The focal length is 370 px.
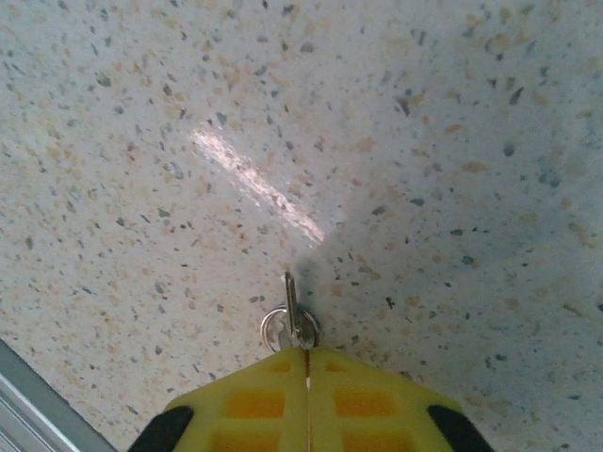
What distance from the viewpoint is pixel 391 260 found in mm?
83

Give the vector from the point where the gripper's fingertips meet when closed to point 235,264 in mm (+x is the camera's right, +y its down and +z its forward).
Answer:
(-20, -25, 7)

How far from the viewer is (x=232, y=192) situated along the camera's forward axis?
93 millimetres

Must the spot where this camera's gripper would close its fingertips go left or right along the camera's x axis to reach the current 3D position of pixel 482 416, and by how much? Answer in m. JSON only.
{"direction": "right", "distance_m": 0.041}

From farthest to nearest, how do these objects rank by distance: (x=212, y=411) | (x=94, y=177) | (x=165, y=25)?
1. (x=94, y=177)
2. (x=165, y=25)
3. (x=212, y=411)

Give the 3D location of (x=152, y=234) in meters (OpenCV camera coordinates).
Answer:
(-0.044, 0.001, 0.108)

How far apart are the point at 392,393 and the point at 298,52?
0.07m

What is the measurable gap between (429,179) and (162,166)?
68mm

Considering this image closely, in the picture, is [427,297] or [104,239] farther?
[104,239]

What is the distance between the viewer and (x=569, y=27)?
59 millimetres

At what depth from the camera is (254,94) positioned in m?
0.08

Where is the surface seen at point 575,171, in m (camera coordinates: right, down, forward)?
(0.048, -0.010, 0.065)

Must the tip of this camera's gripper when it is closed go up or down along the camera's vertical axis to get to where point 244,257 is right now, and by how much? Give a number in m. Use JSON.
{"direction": "up", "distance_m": 0.027}

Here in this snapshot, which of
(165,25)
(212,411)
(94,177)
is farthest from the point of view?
(94,177)

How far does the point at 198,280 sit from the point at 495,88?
86mm

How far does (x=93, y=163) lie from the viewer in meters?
0.11

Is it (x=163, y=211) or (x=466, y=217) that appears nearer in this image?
(x=466, y=217)

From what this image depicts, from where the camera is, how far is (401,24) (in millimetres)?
67

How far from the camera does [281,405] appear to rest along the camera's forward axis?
0.221 ft

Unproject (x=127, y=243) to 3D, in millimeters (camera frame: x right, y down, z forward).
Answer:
(-54, 4, 113)

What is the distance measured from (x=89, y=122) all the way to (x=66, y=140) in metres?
0.01

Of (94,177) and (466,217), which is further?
(94,177)

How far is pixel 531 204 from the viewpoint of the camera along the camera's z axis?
0.07 meters

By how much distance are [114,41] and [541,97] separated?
0.10 meters

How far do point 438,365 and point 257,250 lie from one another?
52mm

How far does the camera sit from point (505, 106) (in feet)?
0.21

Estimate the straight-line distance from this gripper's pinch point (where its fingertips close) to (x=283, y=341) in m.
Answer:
0.01
